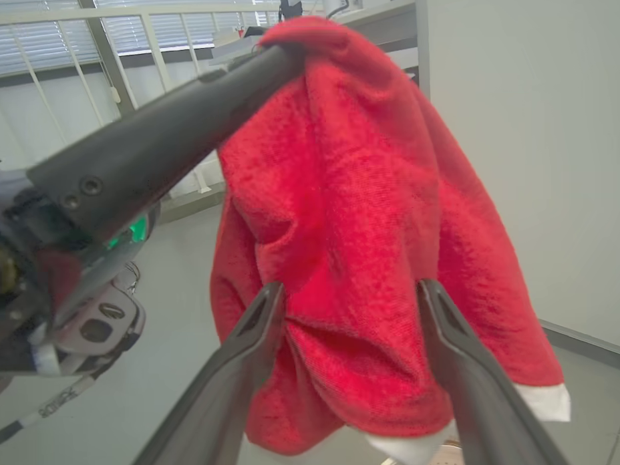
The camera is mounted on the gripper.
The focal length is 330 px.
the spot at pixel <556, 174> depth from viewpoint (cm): 54
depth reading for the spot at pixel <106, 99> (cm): 143
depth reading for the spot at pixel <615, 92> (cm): 44
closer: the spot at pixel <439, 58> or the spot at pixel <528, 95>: spot at pixel <528, 95>
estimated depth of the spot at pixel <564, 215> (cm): 55
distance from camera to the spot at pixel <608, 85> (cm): 44
